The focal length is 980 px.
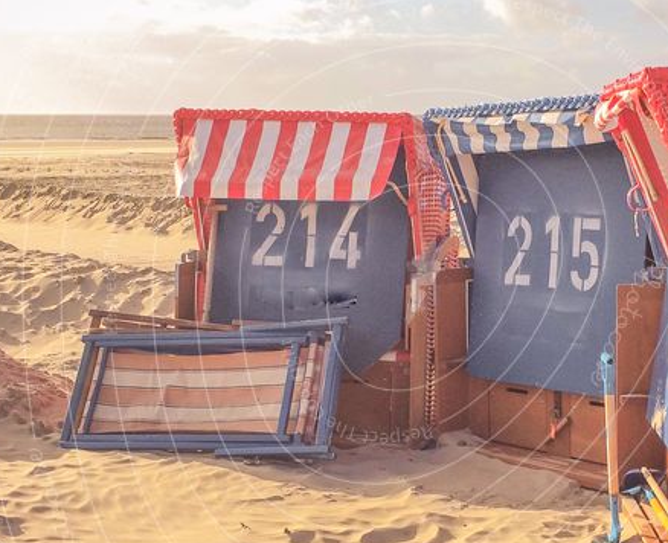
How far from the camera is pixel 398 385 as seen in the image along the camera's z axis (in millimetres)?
7742

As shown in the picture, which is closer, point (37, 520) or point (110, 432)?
point (37, 520)

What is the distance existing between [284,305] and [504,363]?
1957 mm

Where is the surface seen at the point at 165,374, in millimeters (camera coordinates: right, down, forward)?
(-1305, 805, 7785)

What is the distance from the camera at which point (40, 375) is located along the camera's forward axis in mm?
9128

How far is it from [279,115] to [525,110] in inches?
88.9

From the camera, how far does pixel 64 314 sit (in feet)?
41.6

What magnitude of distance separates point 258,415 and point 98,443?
1185 mm

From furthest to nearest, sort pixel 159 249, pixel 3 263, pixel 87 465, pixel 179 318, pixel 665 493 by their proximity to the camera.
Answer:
pixel 159 249, pixel 3 263, pixel 179 318, pixel 87 465, pixel 665 493

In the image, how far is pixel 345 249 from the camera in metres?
8.07

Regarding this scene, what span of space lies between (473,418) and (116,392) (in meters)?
2.79

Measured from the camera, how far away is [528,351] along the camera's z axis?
710 cm

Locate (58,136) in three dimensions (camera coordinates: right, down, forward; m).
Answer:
(-20.70, -10.14, 77.36)

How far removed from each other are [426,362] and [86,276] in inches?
302

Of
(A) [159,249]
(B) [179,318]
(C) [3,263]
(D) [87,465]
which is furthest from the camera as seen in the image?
(A) [159,249]

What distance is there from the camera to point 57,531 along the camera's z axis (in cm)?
574

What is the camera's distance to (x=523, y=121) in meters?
6.57

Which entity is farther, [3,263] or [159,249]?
[159,249]

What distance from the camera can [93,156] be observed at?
139ft

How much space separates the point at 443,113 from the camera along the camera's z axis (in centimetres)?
750

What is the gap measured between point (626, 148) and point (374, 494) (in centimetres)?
278

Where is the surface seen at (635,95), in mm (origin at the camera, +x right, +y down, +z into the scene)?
(1426, -836, 4608)

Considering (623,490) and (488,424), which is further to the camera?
(488,424)
